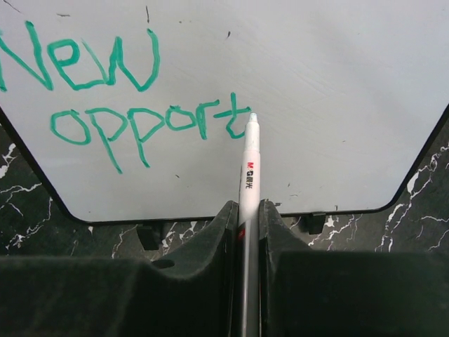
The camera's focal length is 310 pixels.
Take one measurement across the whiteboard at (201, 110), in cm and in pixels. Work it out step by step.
True span: about 27.9 cm
Edges: (2, 110), (443, 110)
Apparent span = 443 - 2 = 441 px
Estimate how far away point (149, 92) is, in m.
0.180
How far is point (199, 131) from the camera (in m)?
0.204
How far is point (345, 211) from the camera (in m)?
0.287
